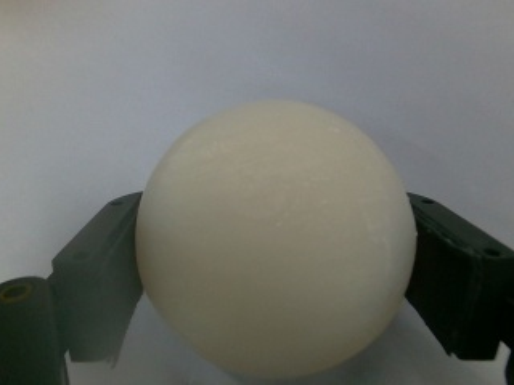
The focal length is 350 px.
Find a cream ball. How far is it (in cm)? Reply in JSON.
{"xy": [277, 223], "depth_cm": 6.9}
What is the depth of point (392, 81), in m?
0.12
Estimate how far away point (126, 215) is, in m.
0.08
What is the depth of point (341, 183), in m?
0.07
